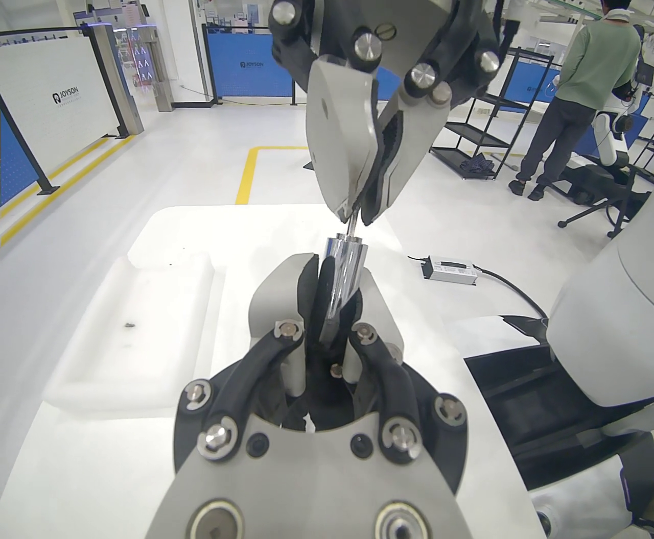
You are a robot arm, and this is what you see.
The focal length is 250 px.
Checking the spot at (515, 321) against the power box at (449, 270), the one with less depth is the spot at (515, 321).
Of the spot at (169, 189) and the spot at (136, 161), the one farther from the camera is the spot at (136, 161).
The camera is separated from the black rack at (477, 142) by 7 feet.
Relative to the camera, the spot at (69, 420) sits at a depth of 1 foot.
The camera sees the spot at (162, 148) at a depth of 9 feet.
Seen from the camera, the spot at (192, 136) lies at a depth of 10 feet.
